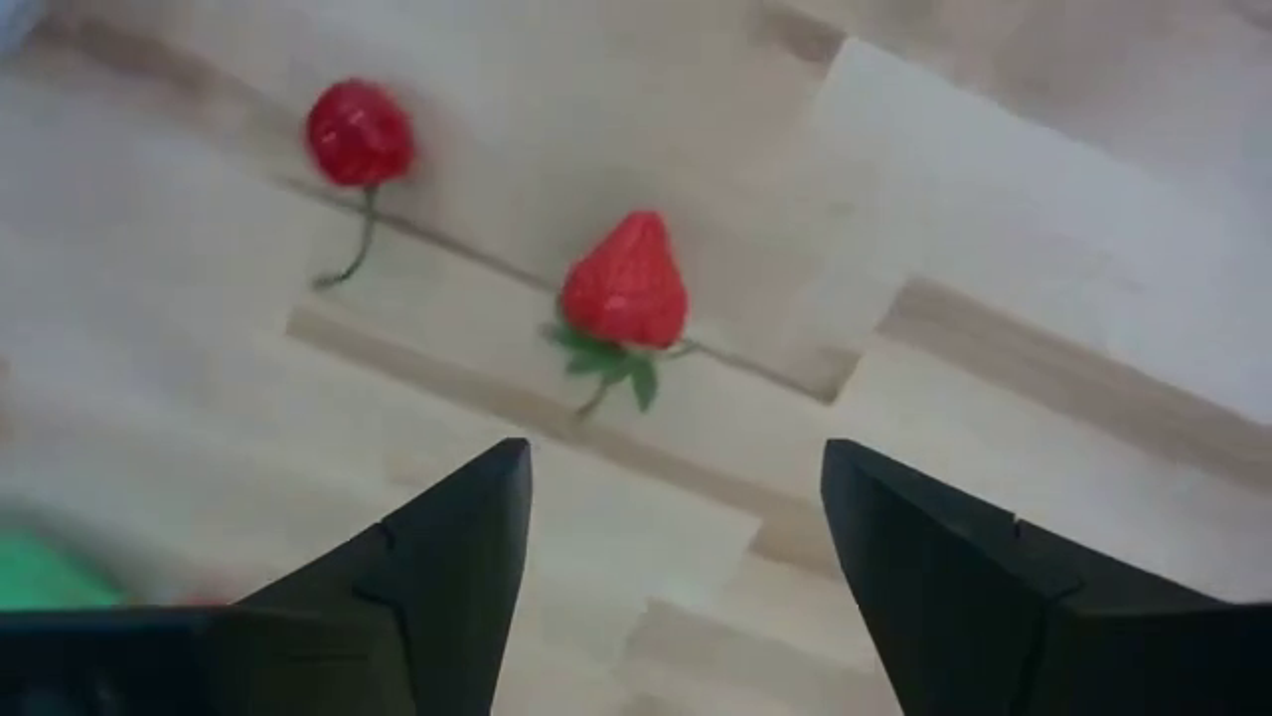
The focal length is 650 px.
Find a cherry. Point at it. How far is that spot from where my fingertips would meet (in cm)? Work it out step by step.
Where the fingertips would meet: at (696, 469), depth ≈ 10.9 cm
Cherry: at (358, 136), depth ≈ 14.9 cm
Ahead = object depth - fingertip depth = 14.9 - 10.9 = 4.0 cm
Right of the fingertips ≈ -7.4 cm
Down from the fingertips ≈ -7.0 cm
Distance = √(ahead² + right² + down²) = √(4.0² + (-7.4)² + (-7.0)²) = 10.9 cm
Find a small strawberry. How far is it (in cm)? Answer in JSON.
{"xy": [627, 283], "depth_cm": 15.3}
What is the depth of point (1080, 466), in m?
0.190
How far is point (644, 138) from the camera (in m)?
0.162
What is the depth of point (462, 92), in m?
0.161
